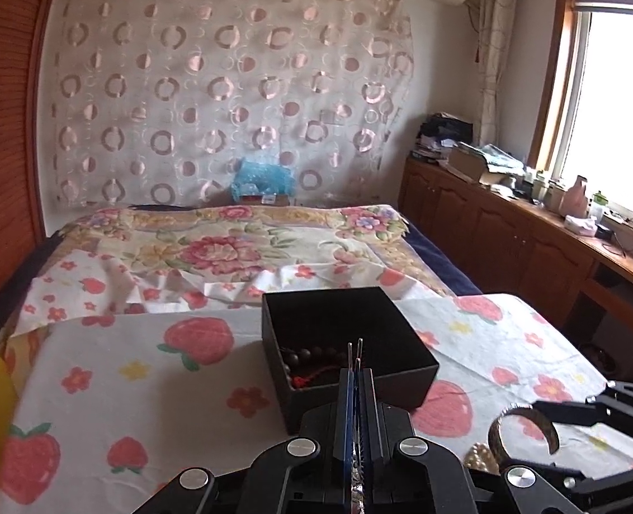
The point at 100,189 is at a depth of 180 cm.
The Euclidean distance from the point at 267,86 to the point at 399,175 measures 110 cm.
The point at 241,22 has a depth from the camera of 163 cm.
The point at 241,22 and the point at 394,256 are 161 cm apart.
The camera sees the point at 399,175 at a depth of 235 cm.
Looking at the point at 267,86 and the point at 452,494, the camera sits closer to the point at 452,494.
